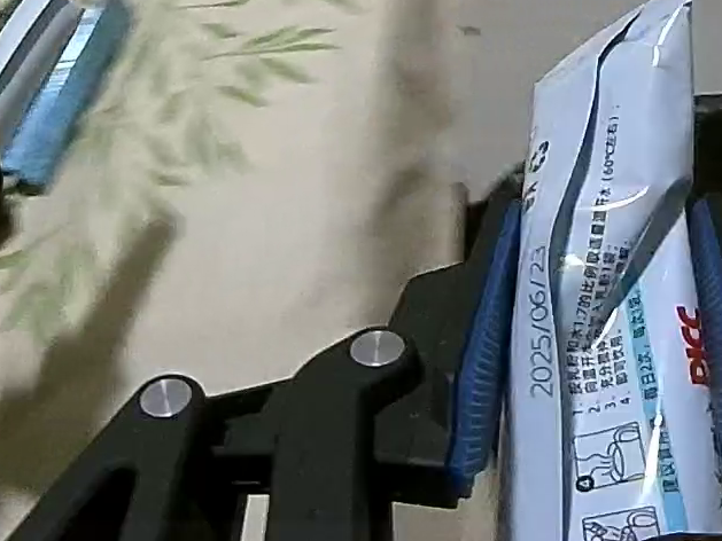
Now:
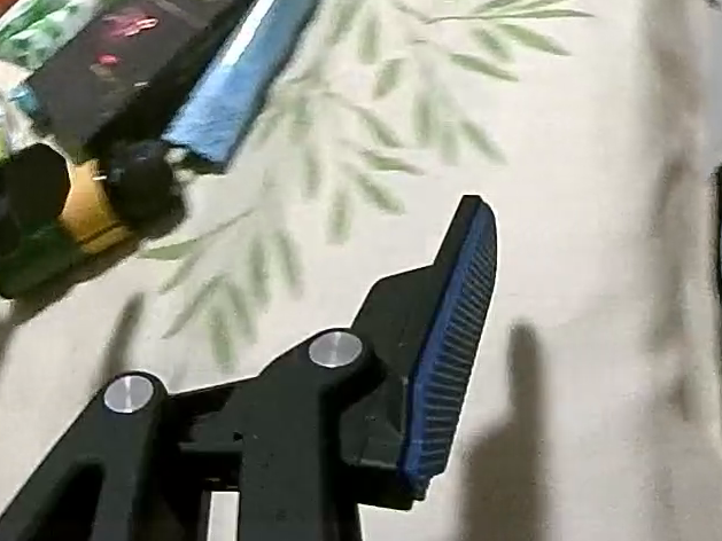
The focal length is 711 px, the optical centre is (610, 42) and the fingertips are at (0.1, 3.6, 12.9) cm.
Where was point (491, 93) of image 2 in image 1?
[249, 118]
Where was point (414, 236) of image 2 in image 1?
[183, 239]
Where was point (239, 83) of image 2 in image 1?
[57, 116]
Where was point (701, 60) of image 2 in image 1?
[452, 83]
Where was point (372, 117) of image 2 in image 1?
[157, 142]
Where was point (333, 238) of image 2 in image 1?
[122, 245]
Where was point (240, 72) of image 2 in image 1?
[58, 107]
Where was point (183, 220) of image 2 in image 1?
[11, 235]
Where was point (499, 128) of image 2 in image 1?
[253, 147]
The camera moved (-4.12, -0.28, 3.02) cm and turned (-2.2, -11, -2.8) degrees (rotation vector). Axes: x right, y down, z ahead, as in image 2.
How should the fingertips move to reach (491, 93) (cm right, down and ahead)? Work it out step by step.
Same point in image 1: (249, 118)
Lens distortion: too large to triangulate
Estimated depth ≈ 18.8 cm
Right of the camera = (x - centre x) × depth / focal length = (491 - 610) × 18.8 / 711 = -3.1 cm
Down from the camera = (y - centre y) × depth / focal length = (93 - 42) × 18.8 / 711 = 1.3 cm
From the fingertips = (right, down, depth) - fingertips = (-3.1, 1.3, 18.8) - (0.1, 3.6, 12.9) = (-3.2, -2.3, 5.9) cm
Is that point where the fingertips would close? no
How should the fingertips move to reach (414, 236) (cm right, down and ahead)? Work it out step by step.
Same point in image 1: (183, 239)
Lens distortion: too large to triangulate
Estimated depth ≈ 15.7 cm
Right of the camera ≈ -4.6 cm
Down from the camera ≈ 4.5 cm
From the fingertips = (right, down, depth) - fingertips = (-4.6, 4.5, 15.7) - (0.1, 3.6, 12.9) = (-4.7, 0.9, 2.8) cm
Is that point where the fingertips would close? no
